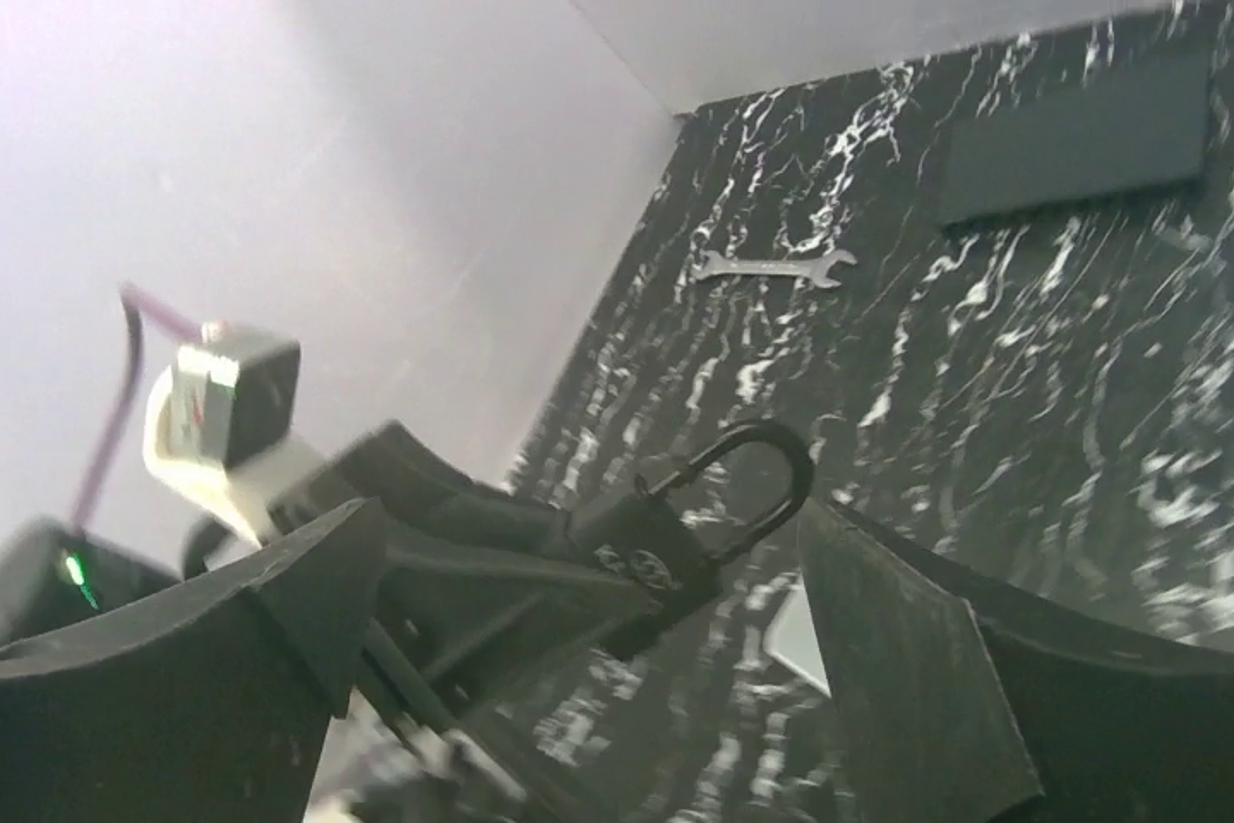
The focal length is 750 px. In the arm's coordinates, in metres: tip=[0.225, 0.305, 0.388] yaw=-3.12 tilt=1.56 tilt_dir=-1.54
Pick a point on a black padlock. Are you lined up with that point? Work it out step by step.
Black padlock: pixel (628, 532)
Where the gripper would land, going straight down: (1088, 797)
Gap right in the image ≈ -0.054 m
Gap up in the image ≈ 0.053 m
Image right, in the arm's axes = (cos(yaw), sin(yaw)) = (cos(-3.12), sin(-3.12)) = (-1.000, -0.022)
Image up, in the arm's axes = (-sin(yaw), cos(yaw)) = (0.022, -1.000)
Move = gap right × image right + gap up × image up = -0.054 × (-1.000, -0.022) + 0.053 × (0.022, -1.000) = (0.055, -0.052) m
Goal = tip + move = (0.225, 0.305) + (0.055, -0.052) = (0.280, 0.253) m
Length of the move = √(0.055² + (-0.052)²) = 0.076 m
Lined up (within 0.02 m)? 0.076 ≥ 0.02, so no
